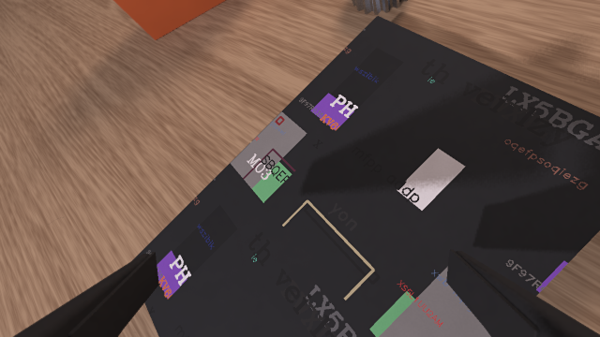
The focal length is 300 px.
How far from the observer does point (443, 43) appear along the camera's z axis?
0.192 metres

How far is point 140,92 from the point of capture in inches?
11.41

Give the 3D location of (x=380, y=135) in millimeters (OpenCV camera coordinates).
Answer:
(43, -18, 159)

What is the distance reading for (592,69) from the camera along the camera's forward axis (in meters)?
0.155

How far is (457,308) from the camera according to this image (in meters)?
0.119

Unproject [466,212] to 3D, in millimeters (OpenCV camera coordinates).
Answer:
(73, 19, 131)

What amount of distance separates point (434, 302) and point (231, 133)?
17.2 cm

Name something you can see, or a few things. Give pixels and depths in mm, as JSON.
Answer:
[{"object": "book", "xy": [382, 201], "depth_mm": 146}]

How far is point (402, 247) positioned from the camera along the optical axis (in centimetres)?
13.5

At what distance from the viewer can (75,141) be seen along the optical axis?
0.297 metres

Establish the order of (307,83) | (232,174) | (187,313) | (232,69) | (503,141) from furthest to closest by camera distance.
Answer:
(232,69) → (307,83) → (232,174) → (187,313) → (503,141)

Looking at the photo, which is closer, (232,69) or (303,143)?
(303,143)

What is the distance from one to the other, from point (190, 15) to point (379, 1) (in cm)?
19.1

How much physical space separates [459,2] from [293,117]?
5.40 inches

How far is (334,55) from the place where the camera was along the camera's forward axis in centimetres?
22.0

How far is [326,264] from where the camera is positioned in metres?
0.144

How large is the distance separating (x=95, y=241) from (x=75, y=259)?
0.070ft
